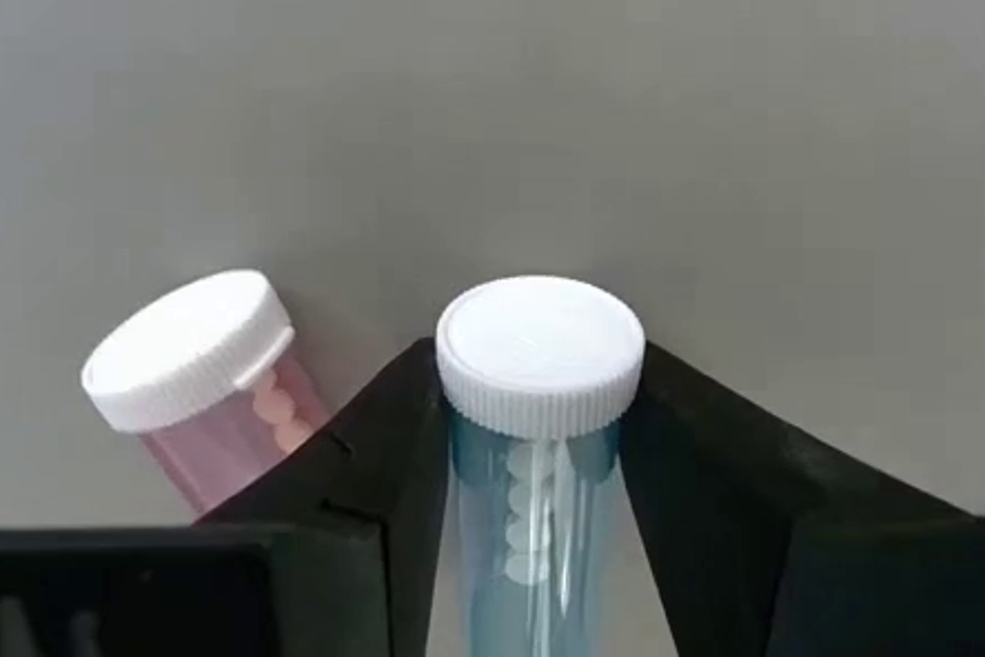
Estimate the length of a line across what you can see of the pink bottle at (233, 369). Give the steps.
Physical size ≈ 2.2 cm
Edge pixels: (141, 435), (291, 329)
Size in pixels = sqrt((291 - 141)^2 + (435 - 329)^2) = 184 px
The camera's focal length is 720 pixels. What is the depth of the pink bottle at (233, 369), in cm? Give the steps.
Distance = focal length * physical size / size in pixels = 720 * 2.2 / 184 = 8.6 cm
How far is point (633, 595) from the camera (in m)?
0.12
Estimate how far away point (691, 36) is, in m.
0.08
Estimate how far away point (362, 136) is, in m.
0.09
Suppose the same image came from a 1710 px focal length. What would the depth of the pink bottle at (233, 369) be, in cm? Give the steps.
Distance = focal length * physical size / size in pixels = 1710 * 2.2 / 184 = 20.4 cm
